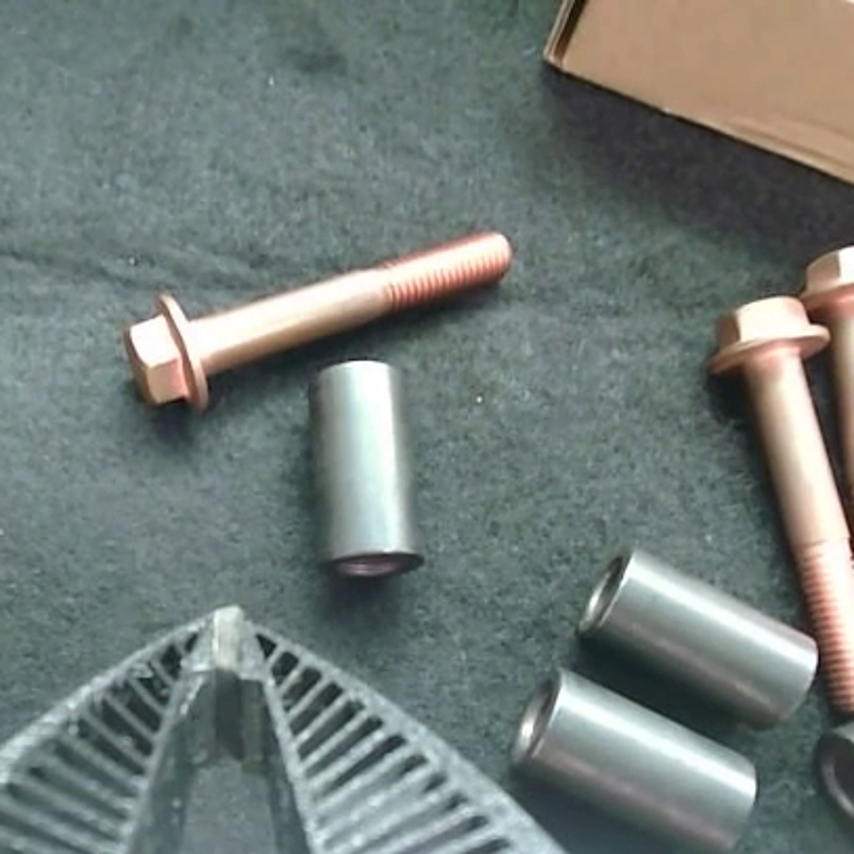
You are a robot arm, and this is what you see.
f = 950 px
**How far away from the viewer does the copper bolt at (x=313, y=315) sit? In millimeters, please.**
162 mm

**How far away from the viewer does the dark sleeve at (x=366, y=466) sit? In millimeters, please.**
155 mm

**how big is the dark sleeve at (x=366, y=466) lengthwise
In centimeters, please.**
3.6 cm

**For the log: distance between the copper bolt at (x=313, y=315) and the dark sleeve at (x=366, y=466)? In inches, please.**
1.1 in

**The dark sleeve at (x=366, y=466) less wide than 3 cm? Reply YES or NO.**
YES

